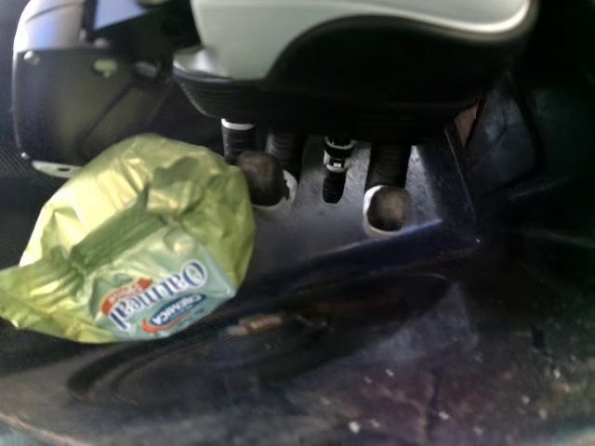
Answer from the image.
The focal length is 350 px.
How far would I have to move to get from the spot at (337, 212) to the spot at (310, 176) in a straight line?
1) 0.04 m 2) 0.03 m
1

what is distance of the spot at (282, 225) to the camera
1) 0.57 m 2) 1.53 m 3) 0.94 m 4) 0.35 m
4

Looking at this photo, is the spot at (298, 278) farther from the camera than the spot at (471, 242)?
1) Yes 2) No
1

Which one's nearer, the spot at (23, 238) or the spot at (337, 212)?
1) the spot at (23, 238) 2) the spot at (337, 212)
1

Estimate how far from the lens the spot at (453, 195) is.
1) 0.31 m 2) 0.17 m
1

So how far away from us is the spot at (310, 176) in this picture?
1) 0.34 m 2) 0.60 m
1

